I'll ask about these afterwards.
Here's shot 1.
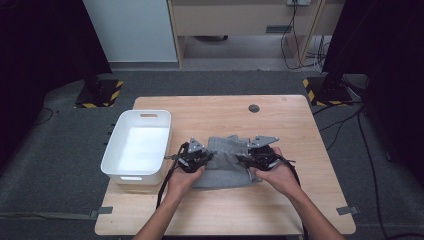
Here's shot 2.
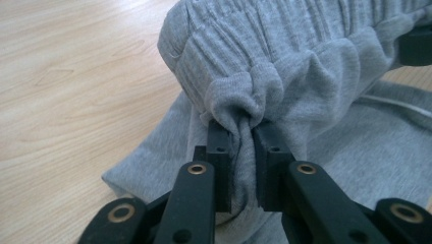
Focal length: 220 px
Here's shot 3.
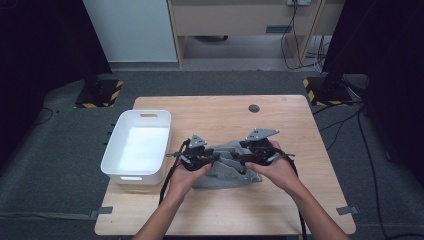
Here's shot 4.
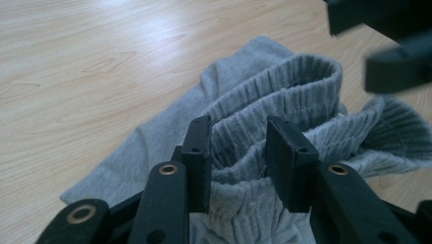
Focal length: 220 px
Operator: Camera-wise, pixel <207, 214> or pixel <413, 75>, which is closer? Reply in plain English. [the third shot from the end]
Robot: Should be pixel <207, 214>.
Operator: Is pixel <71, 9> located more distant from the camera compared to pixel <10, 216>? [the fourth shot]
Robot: Yep
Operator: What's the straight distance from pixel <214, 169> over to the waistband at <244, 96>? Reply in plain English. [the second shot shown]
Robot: Roughly 1.3 inches.
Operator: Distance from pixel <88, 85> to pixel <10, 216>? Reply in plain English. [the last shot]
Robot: It's about 4.8 inches.
